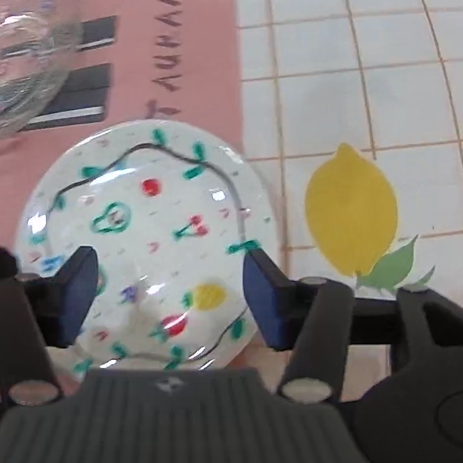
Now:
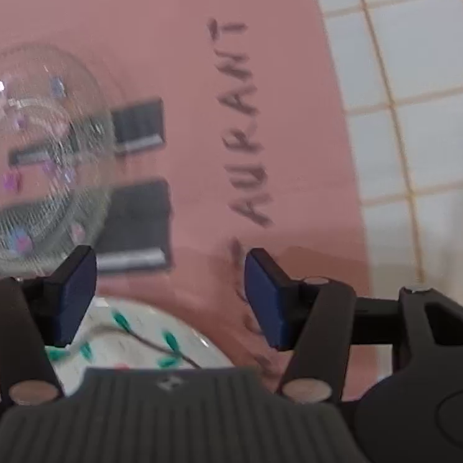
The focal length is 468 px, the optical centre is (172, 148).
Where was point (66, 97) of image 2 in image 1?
[51, 12]
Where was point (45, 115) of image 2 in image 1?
[33, 24]
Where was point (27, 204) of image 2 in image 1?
[8, 82]
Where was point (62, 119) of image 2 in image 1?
[46, 26]
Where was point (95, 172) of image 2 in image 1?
[62, 60]
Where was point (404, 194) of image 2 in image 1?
[271, 77]
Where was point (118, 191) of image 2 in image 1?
[76, 71]
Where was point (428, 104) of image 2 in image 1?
[297, 25]
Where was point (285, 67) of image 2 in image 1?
[204, 0]
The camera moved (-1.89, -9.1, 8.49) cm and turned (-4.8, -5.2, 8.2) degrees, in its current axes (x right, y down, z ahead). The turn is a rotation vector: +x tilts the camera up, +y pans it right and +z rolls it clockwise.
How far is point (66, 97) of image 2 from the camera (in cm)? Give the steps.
Same point in image 1: (51, 12)
Lens distortion: too large to triangulate
Depth by eye ≈ 25.5 cm
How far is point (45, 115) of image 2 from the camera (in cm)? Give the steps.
Same point in image 1: (33, 24)
Lens distortion: too large to triangulate
Depth by eye ≈ 25.8 cm
